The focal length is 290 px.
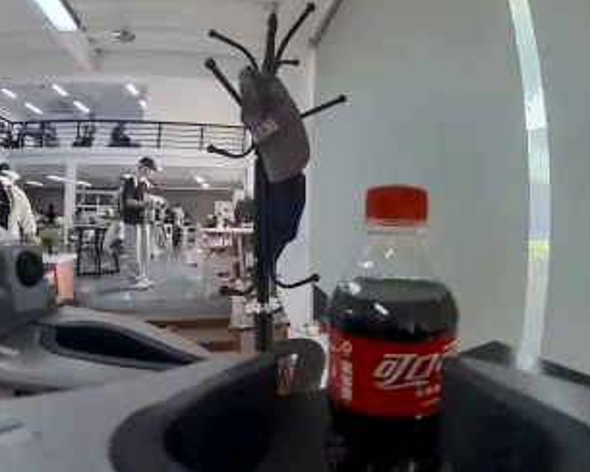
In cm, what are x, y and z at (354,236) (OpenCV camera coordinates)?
(27.2, 0.6, 131.5)

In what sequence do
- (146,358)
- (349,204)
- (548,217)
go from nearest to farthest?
(146,358) → (548,217) → (349,204)

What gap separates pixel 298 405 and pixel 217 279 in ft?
11.342

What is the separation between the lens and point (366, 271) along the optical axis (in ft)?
0.423

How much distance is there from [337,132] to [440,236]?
1.025 meters

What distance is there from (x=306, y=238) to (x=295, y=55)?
1.487 m

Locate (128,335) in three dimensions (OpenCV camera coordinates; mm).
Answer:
(-90, 53, 149)

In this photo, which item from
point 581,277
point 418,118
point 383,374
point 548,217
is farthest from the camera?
point 418,118

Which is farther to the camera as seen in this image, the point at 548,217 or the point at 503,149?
the point at 503,149

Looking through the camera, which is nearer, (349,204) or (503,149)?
(503,149)

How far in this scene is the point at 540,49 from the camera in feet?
1.213

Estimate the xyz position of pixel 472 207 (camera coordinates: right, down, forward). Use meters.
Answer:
(0.413, -0.062, 0.597)

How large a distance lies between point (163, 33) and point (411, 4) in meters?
2.696

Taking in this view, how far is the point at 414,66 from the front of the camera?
0.798m

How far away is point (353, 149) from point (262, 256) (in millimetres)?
837

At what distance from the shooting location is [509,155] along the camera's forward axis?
481 mm

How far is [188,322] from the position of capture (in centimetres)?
282.2

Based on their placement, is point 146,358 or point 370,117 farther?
point 370,117

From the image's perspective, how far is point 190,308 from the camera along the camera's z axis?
3.086m

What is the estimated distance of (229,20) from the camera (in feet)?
7.520

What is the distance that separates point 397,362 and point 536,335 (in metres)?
0.545

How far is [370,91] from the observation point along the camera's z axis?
1130 millimetres

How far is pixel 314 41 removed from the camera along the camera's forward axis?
205.3cm
